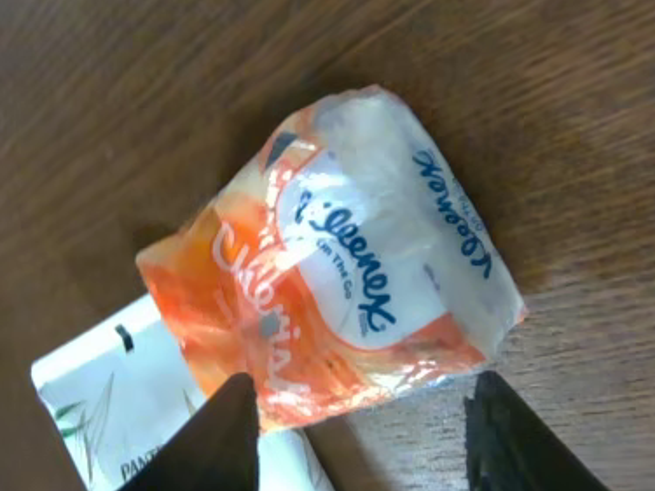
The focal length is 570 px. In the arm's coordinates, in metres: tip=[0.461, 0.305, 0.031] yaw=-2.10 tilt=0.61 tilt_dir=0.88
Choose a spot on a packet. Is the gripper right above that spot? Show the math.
Packet: at (330, 285)
Going straight down, the gripper lands at: (375, 381)
Gap right in the image ≈ -0.011 m
Gap up in the image ≈ 0.015 m
Image right, in the arm's axes = (cos(yaw), sin(yaw)) = (cos(-2.10), sin(-2.10)) = (-0.505, -0.863)
Image up, in the arm's axes = (-sin(yaw), cos(yaw)) = (0.863, -0.505)
Move = gap right × image right + gap up × image up = -0.011 × (-0.505, -0.863) + 0.015 × (0.863, -0.505) = (0.018, 0.002) m
Target = tip + move = (0.461, 0.305) + (0.018, 0.002) = (0.479, 0.307) m
Length of the move = √(0.018² + 0.002²) = 0.018 m
Lined up (within 0.02 m)? 0.018 < 0.02, so yes
